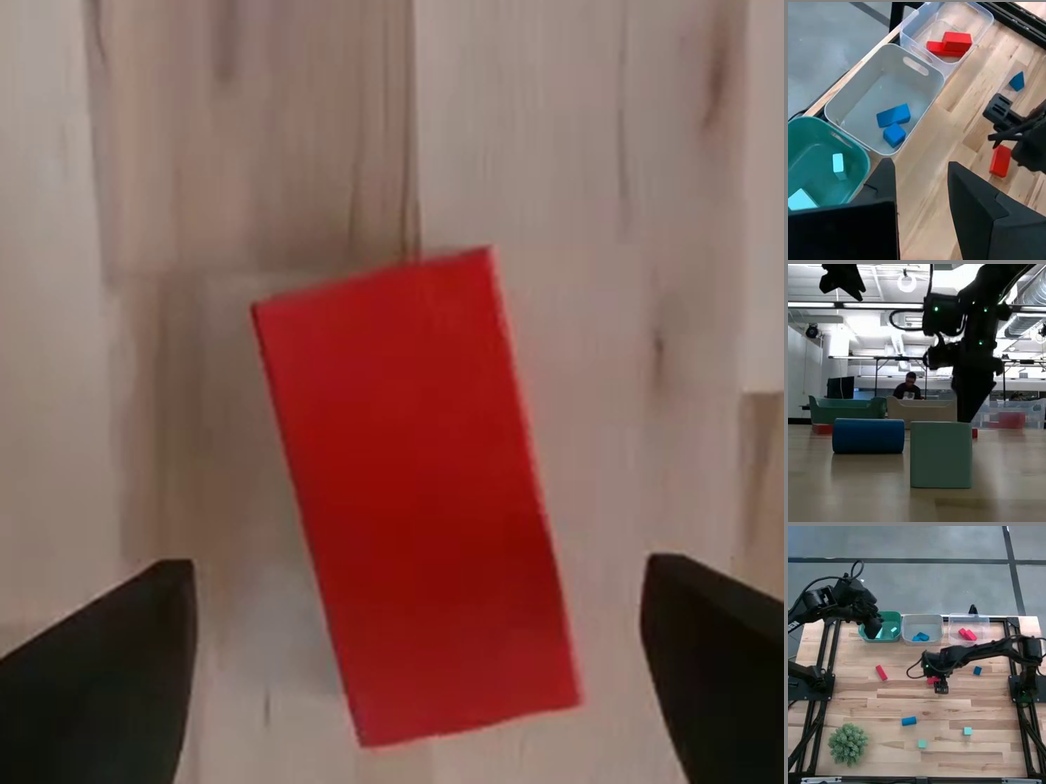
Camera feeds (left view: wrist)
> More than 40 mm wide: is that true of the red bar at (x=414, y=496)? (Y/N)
N.
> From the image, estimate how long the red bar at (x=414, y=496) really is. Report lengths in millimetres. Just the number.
59
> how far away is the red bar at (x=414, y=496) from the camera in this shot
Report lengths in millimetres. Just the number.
112
